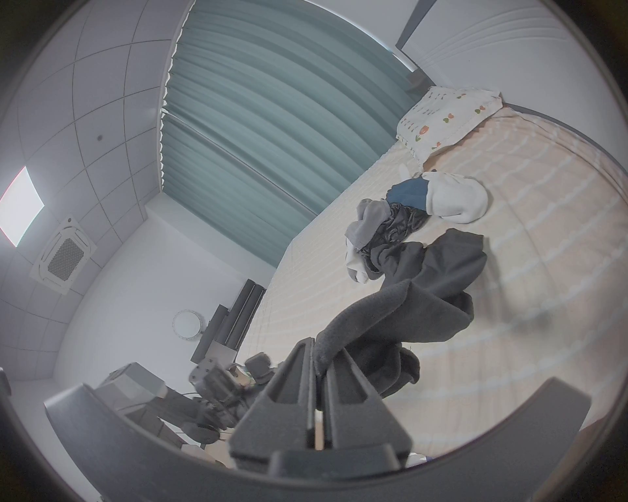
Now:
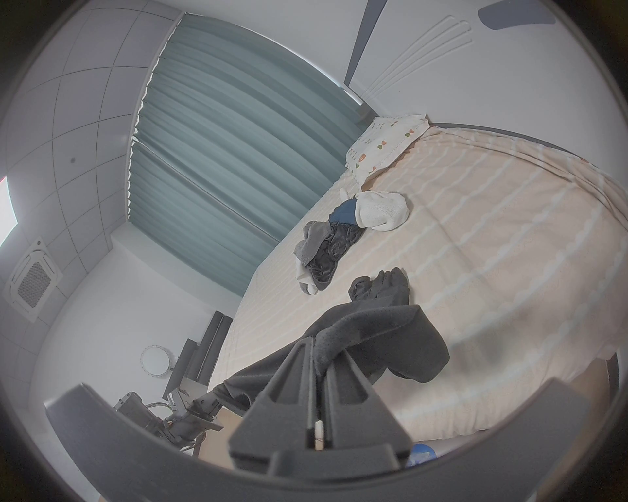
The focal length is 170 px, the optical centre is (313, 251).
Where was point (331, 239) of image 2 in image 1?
[390, 223]
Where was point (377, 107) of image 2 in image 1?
[436, 75]
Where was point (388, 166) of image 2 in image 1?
[455, 144]
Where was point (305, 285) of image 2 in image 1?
[354, 272]
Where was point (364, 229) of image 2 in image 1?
[430, 216]
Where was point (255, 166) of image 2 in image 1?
[293, 134]
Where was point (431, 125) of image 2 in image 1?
[504, 104]
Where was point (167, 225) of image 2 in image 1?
[202, 195]
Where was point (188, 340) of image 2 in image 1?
[220, 306]
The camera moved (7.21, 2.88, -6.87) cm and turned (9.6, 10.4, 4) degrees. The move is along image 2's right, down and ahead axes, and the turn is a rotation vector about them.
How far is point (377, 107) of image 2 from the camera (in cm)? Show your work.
In image 1: (436, 75)
Lens distortion: too large to triangulate
Depth by eye ≈ 81.7 cm
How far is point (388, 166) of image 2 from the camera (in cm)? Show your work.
In image 1: (455, 144)
Lens distortion: too large to triangulate
Depth by eye ≈ 64.3 cm
